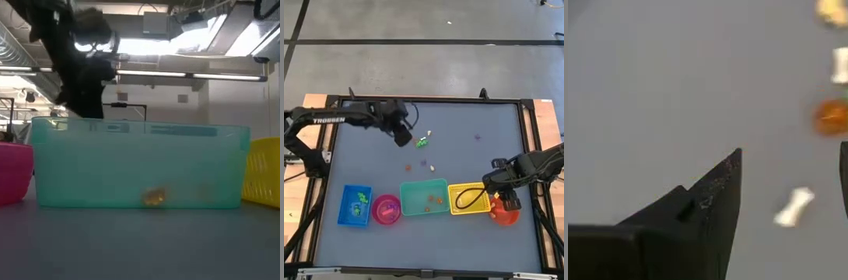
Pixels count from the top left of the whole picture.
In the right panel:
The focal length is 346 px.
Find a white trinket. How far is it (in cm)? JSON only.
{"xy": [795, 207], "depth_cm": 21.1}
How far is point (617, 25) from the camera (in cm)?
24.0
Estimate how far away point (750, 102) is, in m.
0.229
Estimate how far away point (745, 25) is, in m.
0.240
